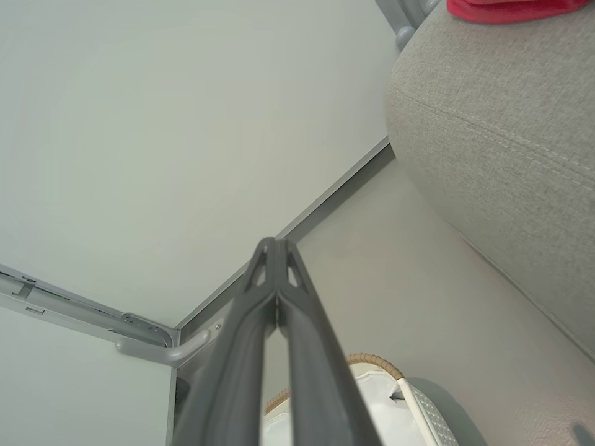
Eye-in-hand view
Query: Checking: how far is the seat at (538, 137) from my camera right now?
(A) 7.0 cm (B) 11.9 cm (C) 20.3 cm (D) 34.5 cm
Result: C
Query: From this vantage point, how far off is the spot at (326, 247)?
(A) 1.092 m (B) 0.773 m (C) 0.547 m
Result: B
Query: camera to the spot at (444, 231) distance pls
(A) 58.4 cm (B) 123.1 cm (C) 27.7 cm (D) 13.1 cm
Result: A
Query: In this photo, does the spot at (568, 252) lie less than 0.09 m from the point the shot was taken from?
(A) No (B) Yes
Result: A
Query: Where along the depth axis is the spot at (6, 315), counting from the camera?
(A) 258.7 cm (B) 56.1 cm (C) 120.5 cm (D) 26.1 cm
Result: B
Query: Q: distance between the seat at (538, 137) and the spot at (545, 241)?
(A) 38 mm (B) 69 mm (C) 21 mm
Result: B
